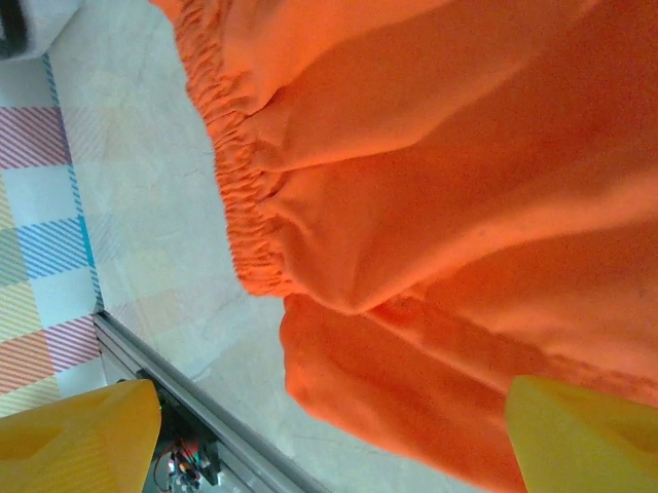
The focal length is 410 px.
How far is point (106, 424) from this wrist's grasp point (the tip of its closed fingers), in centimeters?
4.6

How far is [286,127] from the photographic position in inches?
7.13

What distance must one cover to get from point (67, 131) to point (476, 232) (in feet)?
1.998

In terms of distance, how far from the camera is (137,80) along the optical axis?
0.363 meters

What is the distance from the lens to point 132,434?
0.271ft

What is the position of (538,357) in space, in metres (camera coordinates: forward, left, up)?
(0.129, -0.069, -0.035)

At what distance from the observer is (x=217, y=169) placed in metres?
0.214

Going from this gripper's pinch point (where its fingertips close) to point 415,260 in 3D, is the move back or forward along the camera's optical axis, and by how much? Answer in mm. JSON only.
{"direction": "forward", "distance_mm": 50}

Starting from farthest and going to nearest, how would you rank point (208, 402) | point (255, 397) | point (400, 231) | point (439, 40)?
point (208, 402)
point (255, 397)
point (400, 231)
point (439, 40)

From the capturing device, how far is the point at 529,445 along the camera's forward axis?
83 mm

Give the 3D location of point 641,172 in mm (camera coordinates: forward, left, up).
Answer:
(94, -74, 18)

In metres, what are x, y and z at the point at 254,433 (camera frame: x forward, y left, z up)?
(0.365, 0.063, -0.169)

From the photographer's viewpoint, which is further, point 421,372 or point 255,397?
point 255,397

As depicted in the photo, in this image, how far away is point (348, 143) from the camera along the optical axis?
15.2 cm

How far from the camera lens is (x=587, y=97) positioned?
0.107m

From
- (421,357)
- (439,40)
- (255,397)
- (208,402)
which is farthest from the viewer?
(208,402)

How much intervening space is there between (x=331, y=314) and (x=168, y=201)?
233 mm

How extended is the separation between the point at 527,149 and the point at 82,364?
811 millimetres

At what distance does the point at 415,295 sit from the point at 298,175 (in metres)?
0.074

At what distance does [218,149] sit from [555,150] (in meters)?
0.158

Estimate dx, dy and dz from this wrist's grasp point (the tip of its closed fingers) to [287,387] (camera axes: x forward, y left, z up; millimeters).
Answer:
(146, 23, -48)

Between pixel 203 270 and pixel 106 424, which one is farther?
pixel 203 270

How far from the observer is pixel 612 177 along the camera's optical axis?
98mm

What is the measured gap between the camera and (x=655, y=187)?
0.092 m

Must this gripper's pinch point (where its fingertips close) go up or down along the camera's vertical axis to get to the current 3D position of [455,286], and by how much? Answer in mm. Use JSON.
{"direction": "up", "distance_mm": 21}

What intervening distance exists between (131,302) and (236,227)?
1.279 ft

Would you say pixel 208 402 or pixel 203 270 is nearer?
pixel 203 270
